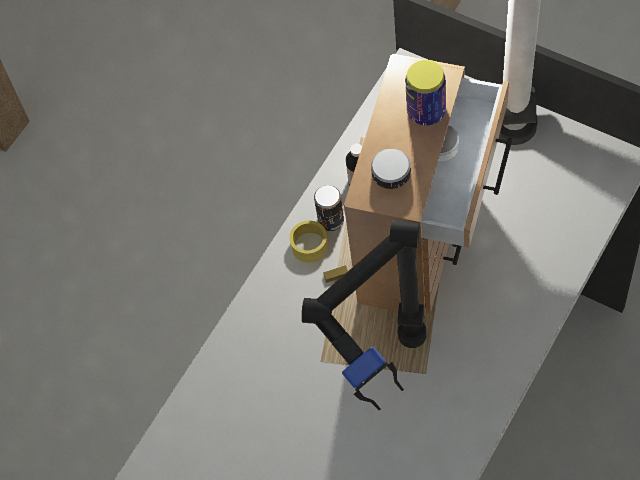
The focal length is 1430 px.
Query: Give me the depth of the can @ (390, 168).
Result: about 3.04 m
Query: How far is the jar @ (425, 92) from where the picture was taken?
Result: about 3.02 m
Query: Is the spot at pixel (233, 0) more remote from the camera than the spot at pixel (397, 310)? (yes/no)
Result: yes
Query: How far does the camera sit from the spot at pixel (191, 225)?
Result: about 4.66 m
